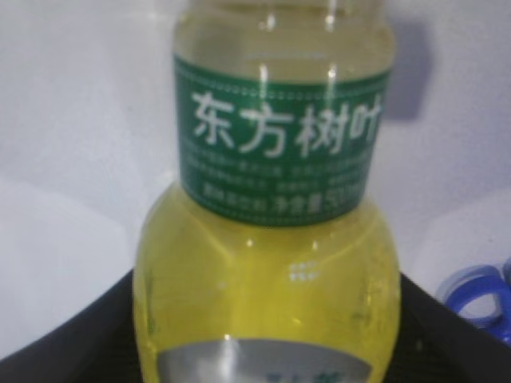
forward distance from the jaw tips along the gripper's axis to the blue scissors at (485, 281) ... 0.8 in
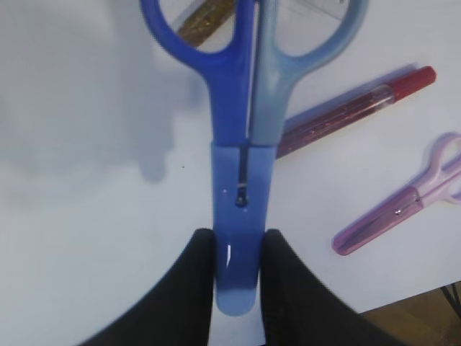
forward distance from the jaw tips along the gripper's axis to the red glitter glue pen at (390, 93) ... 4.6 in
